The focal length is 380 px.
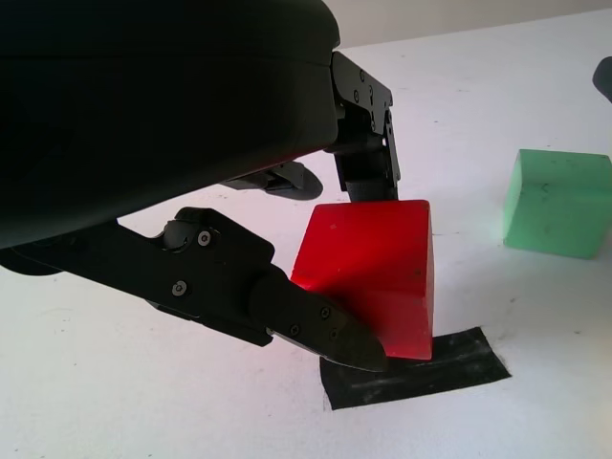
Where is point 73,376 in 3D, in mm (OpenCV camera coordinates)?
(-119, 77, 191)

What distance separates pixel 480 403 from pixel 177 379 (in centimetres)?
14.1

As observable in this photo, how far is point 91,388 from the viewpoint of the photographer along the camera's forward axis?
185 mm

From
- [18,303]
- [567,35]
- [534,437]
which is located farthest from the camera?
[567,35]

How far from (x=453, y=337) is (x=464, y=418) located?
0.124 ft

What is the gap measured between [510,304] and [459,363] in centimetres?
4.6

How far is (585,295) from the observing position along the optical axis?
19.3 centimetres

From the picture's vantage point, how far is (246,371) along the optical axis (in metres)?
0.182

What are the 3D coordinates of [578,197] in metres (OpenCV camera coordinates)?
(0.138, -0.014, 0.188)

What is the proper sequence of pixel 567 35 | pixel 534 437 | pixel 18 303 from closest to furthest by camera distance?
pixel 534 437 → pixel 18 303 → pixel 567 35

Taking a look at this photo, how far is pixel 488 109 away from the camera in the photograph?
0.316 meters

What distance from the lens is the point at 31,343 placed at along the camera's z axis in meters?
0.209

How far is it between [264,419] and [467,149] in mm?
233

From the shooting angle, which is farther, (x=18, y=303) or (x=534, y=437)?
(x=18, y=303)

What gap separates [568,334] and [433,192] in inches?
4.48

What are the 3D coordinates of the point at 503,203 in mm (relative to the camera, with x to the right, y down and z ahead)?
(129, -15, 243)

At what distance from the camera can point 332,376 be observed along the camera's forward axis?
17.7 centimetres

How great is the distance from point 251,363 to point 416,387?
0.078 meters

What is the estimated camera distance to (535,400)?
0.161 m

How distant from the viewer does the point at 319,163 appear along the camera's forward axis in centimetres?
29.2

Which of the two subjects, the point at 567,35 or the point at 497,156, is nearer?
the point at 497,156

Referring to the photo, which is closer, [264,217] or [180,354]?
[180,354]

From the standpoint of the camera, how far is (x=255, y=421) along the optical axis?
0.166m
